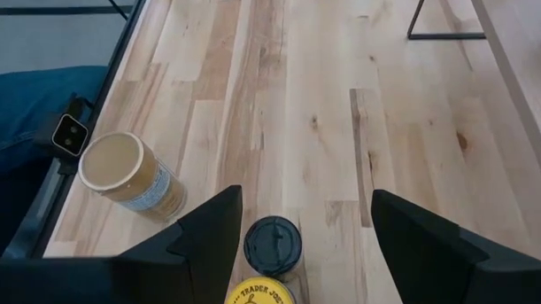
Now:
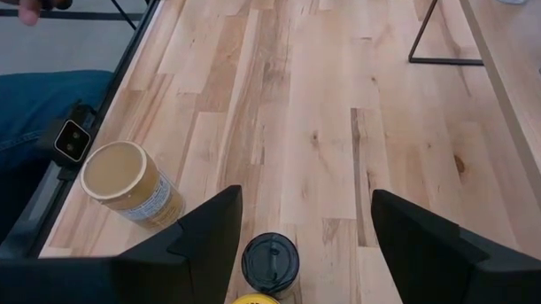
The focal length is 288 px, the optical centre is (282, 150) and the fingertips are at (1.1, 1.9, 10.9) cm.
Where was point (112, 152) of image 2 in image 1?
[108, 143]
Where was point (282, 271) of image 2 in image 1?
[285, 254]
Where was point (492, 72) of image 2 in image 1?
[495, 44]
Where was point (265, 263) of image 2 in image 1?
[267, 247]
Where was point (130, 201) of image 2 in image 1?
[130, 191]
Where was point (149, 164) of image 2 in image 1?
[146, 154]
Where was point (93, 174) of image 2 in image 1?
[91, 165]
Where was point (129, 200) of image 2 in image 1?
[129, 191]
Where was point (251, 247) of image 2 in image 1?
[254, 231]
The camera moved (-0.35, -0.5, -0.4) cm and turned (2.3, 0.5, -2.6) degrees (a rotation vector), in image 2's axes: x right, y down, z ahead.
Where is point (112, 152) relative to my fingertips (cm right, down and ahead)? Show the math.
Same point in image 1: (108, 143)
Lens distortion: small
Without the rotation = (108, 143) rotated by (-2.3, -0.5, 2.6) degrees = (105, 147)
Parallax in x = 105 − 112 = -7 px, too small to triangulate
Estimated depth ≈ 26.6 cm
Right of the camera ≈ -15.9 cm
Down from the camera ≈ 0.1 cm
Offset = (right, down, depth) − fingertips = (-15.9, 0.1, 26.6) − (1.1, 1.9, 10.9) = (-17.0, -1.8, 15.7) cm
Between the fingers? no
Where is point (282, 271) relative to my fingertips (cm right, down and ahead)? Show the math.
Same point in image 1: (285, 254)
Lens distortion: small
Without the rotation = (285, 254) rotated by (-2.3, -0.5, 2.6) degrees = (277, 267)
Parallax in x = 277 − 282 = -5 px, too small to triangulate
Estimated depth ≈ 21.3 cm
Right of the camera = (x − centre x) × depth ÷ focal length = (282 − 282) × 21.3 ÷ 288 = 0.0 cm
Down from the camera = (y − centre y) × depth ÷ focal length = (271 − 150) × 21.3 ÷ 288 = 8.9 cm
Offset = (right, down, depth) − fingertips = (0.0, 8.9, 21.3) − (1.1, 1.9, 10.9) = (-1.1, 7.0, 10.4) cm
Between the fingers? no
